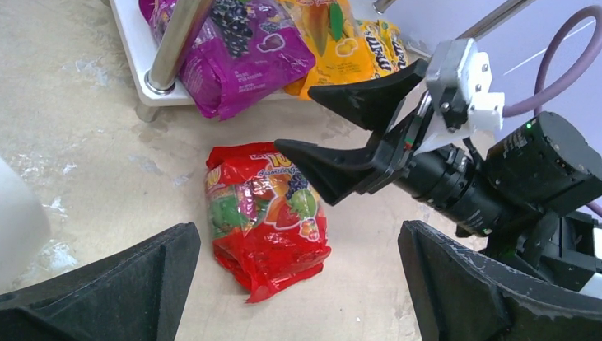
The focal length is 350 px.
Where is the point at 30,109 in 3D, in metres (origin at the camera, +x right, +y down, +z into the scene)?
(-0.266, -0.060, 0.360)

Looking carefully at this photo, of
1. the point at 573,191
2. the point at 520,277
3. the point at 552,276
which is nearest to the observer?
the point at 520,277

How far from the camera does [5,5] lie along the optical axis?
38.4 cm

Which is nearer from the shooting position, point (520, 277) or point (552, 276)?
point (520, 277)

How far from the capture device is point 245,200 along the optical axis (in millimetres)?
372

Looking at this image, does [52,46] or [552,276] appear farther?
[52,46]

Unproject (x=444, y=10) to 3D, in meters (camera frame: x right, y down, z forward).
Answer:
(0.327, -0.365, 0.783)

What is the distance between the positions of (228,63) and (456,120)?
0.748ft

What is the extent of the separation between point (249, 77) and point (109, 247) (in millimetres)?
216

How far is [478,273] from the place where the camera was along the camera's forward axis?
0.086 meters

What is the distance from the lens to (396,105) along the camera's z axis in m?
0.318

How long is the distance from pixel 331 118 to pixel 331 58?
13.4cm

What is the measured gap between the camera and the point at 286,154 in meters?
0.324

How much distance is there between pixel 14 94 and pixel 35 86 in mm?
20

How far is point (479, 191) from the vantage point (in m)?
0.283

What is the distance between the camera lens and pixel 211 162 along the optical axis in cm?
40.7

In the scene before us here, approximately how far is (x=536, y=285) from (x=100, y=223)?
1.231ft

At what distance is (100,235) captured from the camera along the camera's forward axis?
0.352 meters

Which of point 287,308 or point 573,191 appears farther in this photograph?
point 287,308

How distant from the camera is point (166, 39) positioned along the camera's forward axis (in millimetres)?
311

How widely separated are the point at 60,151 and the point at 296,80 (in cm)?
25.0

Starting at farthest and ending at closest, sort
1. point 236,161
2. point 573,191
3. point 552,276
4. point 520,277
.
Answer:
point 236,161
point 552,276
point 573,191
point 520,277

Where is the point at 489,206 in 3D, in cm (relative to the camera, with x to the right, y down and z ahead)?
(15.6, 3.0, 28.4)
